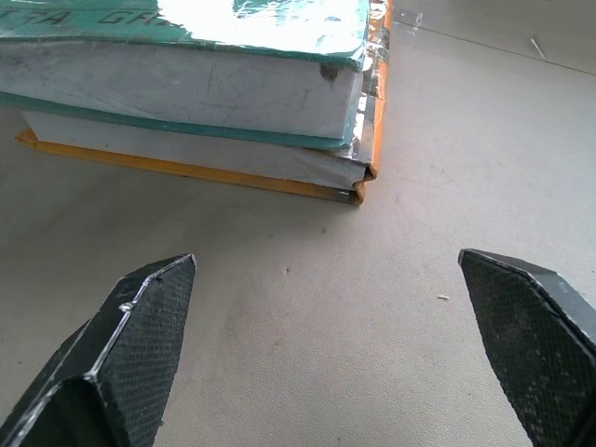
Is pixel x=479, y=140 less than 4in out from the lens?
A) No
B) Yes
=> A
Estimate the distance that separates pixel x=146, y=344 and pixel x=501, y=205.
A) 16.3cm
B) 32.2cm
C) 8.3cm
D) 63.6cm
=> A
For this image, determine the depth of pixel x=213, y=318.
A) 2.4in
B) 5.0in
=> B
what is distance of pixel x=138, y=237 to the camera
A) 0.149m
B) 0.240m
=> A
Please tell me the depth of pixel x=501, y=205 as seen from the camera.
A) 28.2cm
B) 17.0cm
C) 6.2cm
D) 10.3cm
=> B
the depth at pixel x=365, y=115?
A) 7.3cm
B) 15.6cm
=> B
